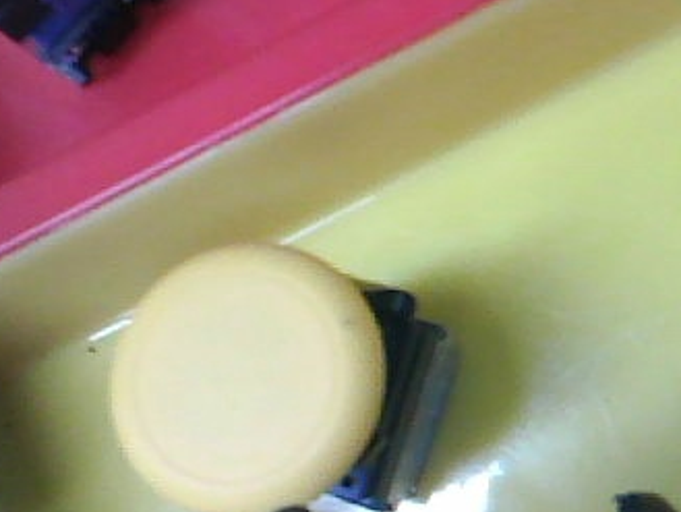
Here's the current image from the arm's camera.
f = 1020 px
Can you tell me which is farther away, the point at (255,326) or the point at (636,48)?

the point at (636,48)

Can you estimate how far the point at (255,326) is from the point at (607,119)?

10.7 cm

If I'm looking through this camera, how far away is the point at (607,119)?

21.6 cm

